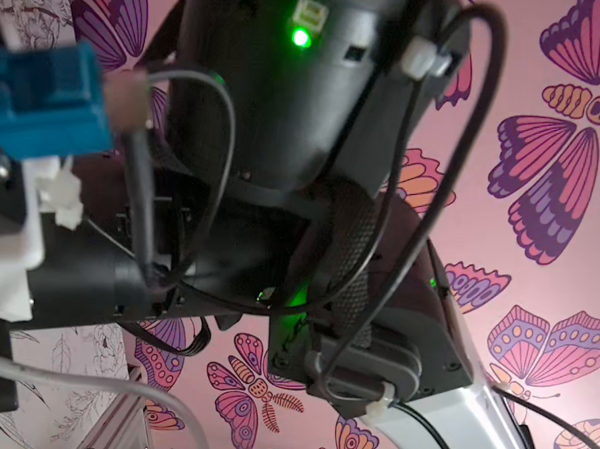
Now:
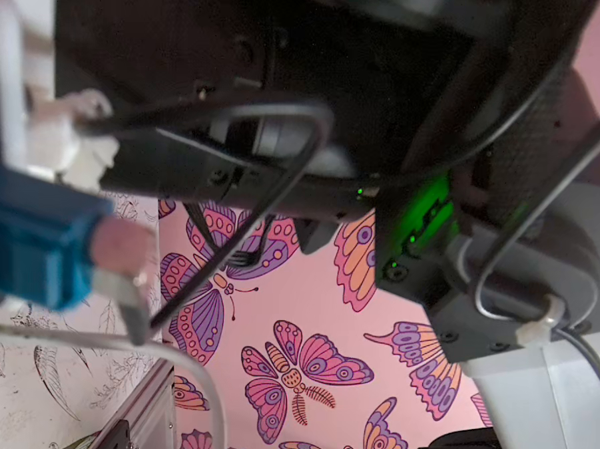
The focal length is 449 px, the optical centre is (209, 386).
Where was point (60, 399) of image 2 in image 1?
[15, 436]
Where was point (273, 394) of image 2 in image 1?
[242, 406]
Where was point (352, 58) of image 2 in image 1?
moved
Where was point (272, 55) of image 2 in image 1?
moved
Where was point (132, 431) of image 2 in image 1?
out of view
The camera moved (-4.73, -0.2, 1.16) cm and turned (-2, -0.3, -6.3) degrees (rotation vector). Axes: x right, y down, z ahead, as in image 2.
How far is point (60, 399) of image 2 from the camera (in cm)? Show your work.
Same point in image 1: (15, 436)
Lens distortion: small
With the camera's turn undone = (15, 436) rotated by (2, 0.3, 6.3) degrees = (15, 399)
Shift in x = 15 - 60 = -45 px
Pixels from centre = 15 - 209 = -194 px
Depth = (focal length · move right - pixels from centre · move ahead) / shift = (449 · (-4.73) - (-194) · 1.16) / (-45) = (-2123.77 - (-225.04)) / (-45) = -1898.73 / (-45) = 42.2 cm
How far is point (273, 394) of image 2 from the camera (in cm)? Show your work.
Same point in image 1: (242, 406)
Lens distortion: small
With the camera's turn undone = (242, 406) rotated by (2, 0.3, 6.3) degrees = (243, 394)
Shift in x = 243 - 273 = -30 px
Pixels from centre = 243 - 209 = 34 px
Depth = (focal length · move right - pixels from centre · move ahead) / shift = (449 · (-4.73) - 34 · 1.16) / (-30) = (-2123.77 - 39.44) / (-30) = -2163.21 / (-30) = 72.1 cm
